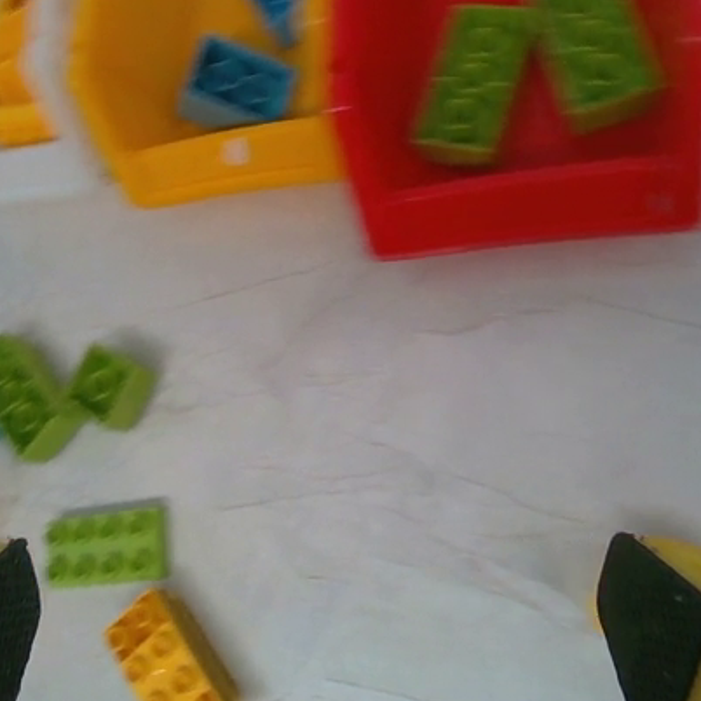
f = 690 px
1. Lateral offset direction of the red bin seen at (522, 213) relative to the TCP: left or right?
right
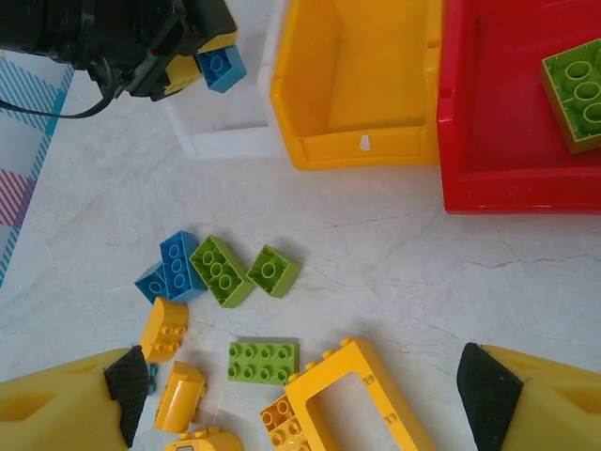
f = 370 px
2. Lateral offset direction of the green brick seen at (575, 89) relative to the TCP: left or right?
right
